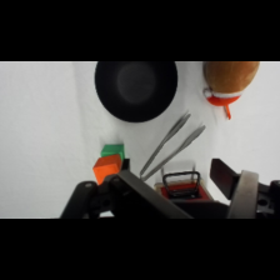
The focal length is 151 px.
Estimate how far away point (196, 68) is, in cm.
35.9
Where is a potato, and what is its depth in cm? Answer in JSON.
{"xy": [230, 76], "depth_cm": 30.1}
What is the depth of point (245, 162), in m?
0.444
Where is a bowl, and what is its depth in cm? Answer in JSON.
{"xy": [136, 89], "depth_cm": 37.4}
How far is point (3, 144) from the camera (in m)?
0.418
